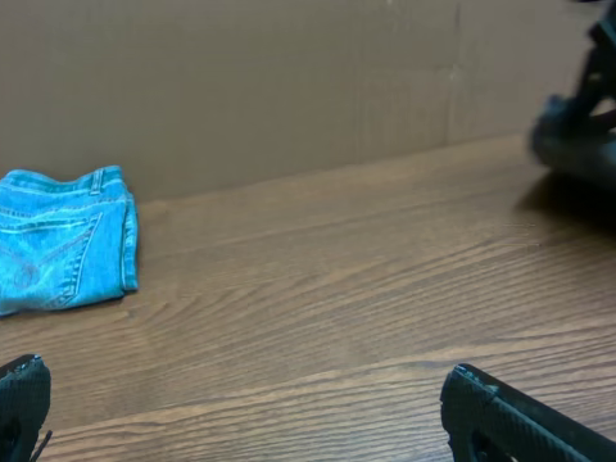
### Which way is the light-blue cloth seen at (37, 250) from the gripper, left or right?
left

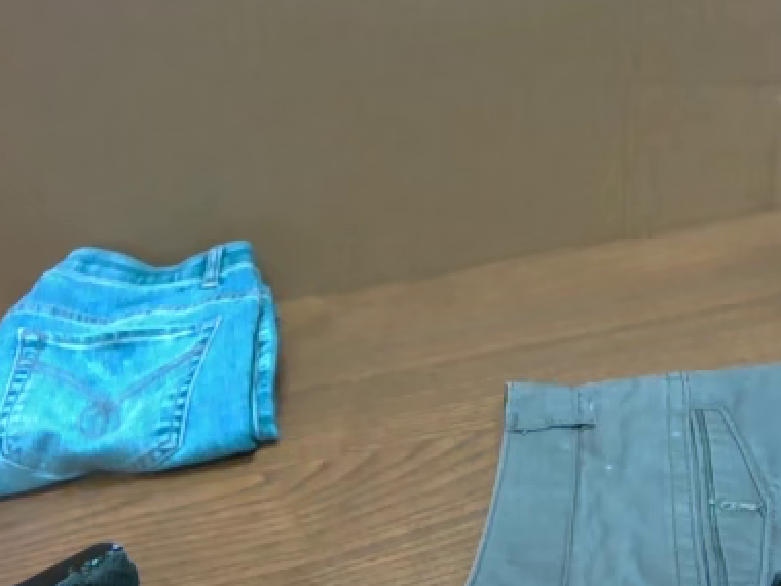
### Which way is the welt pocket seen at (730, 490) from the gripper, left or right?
right

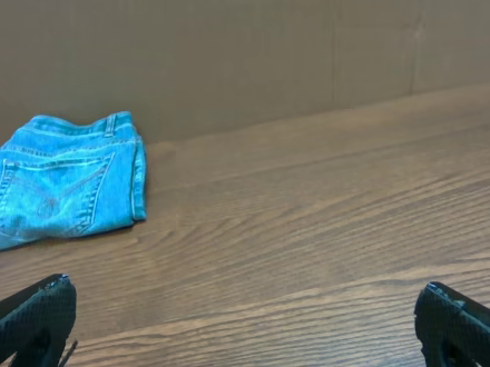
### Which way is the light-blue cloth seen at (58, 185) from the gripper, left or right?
left

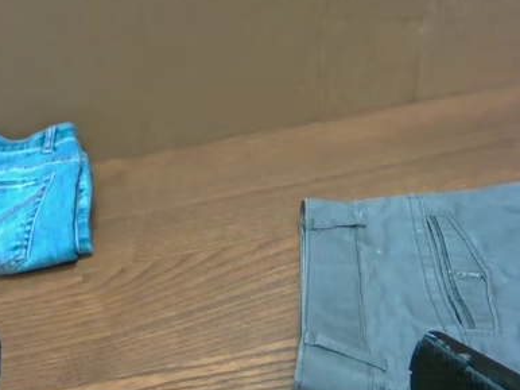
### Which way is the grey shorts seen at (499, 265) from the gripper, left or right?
right

